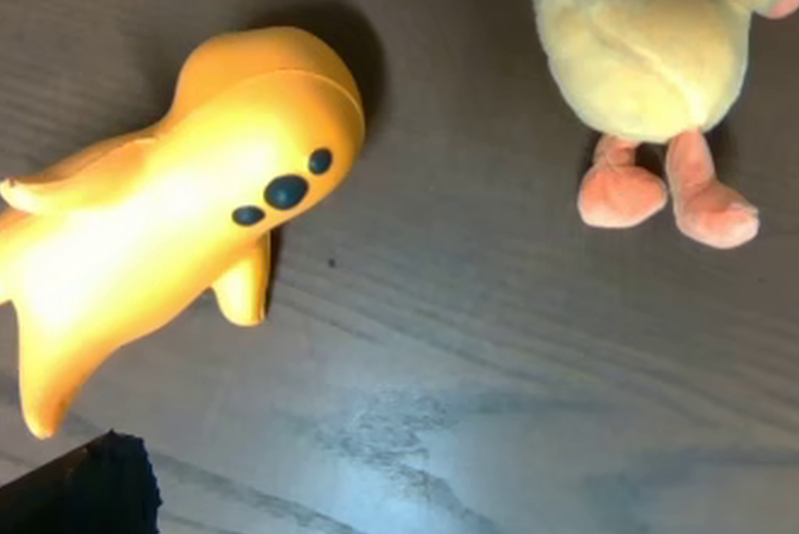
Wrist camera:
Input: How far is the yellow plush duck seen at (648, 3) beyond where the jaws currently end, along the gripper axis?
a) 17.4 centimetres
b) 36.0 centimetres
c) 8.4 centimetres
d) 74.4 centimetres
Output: a
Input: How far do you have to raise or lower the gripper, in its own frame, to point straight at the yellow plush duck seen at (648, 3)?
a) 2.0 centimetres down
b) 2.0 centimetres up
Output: b
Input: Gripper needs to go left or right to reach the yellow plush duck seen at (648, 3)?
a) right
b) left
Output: a
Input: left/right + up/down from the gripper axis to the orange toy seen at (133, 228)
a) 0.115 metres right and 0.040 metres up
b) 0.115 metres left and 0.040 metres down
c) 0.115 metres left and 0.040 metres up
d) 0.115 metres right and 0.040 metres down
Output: b
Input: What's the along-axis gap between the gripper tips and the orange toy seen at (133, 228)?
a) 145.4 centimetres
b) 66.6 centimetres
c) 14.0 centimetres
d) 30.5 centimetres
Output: c
